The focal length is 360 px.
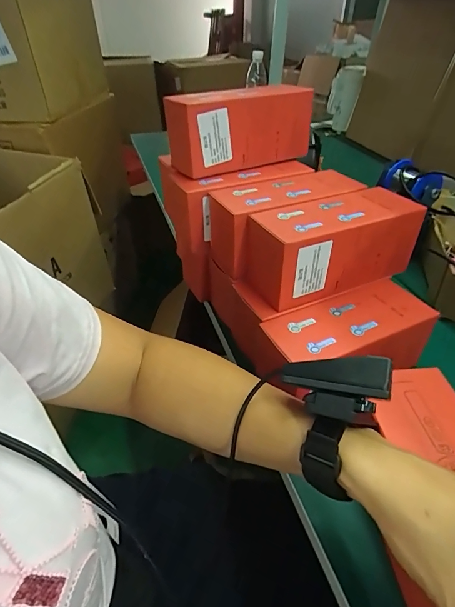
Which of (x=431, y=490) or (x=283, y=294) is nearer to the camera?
(x=431, y=490)

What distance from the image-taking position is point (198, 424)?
0.29m

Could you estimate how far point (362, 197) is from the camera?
431mm

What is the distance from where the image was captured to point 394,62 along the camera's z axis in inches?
42.14

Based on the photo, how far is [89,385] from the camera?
0.30 meters

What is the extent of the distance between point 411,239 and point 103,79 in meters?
1.30

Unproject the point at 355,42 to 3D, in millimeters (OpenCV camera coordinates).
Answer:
(653, -1328, 1834)

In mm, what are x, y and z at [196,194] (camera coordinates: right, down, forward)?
(-38, -134, 445)

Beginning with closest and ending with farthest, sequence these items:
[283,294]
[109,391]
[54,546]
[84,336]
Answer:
[54,546]
[84,336]
[109,391]
[283,294]

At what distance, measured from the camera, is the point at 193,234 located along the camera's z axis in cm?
48.1

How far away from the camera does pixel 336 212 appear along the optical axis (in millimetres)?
398

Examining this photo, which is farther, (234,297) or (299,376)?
(234,297)

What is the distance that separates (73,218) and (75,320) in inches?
32.75

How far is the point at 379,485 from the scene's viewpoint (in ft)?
0.69

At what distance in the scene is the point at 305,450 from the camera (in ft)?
0.78

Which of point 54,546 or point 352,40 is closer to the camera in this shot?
point 54,546

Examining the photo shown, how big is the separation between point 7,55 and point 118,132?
69.7cm

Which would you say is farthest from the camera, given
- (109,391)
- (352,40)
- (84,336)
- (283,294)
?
(352,40)

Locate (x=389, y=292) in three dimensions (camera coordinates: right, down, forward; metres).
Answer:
(0.188, -0.012, 0.421)

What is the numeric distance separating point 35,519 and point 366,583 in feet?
0.81

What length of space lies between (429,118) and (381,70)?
21.5 cm

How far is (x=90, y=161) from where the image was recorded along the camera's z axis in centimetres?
149.3

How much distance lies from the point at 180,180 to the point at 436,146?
3.724 feet
